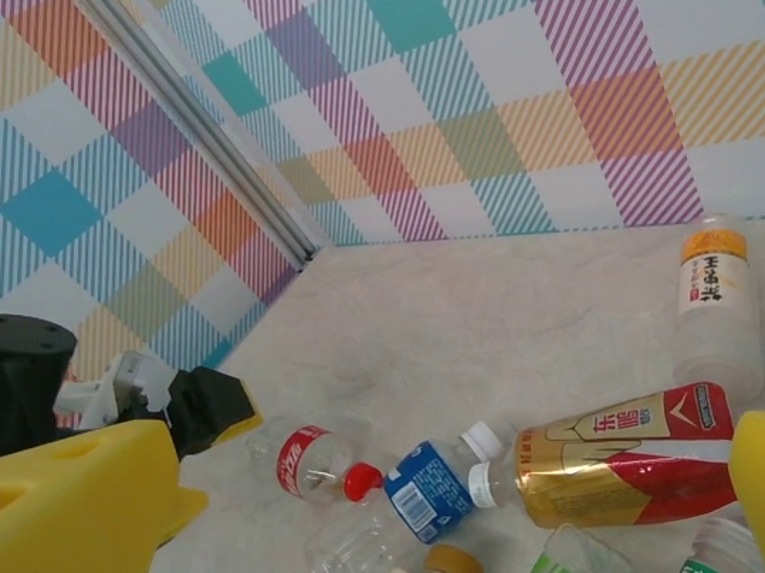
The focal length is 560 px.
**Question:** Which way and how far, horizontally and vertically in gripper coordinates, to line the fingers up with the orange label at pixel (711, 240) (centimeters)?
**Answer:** right 21.1, down 12.6

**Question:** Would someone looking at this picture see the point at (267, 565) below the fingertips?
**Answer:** yes

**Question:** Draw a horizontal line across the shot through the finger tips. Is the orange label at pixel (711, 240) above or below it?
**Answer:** above

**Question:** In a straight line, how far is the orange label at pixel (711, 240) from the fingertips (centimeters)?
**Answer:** 40.9

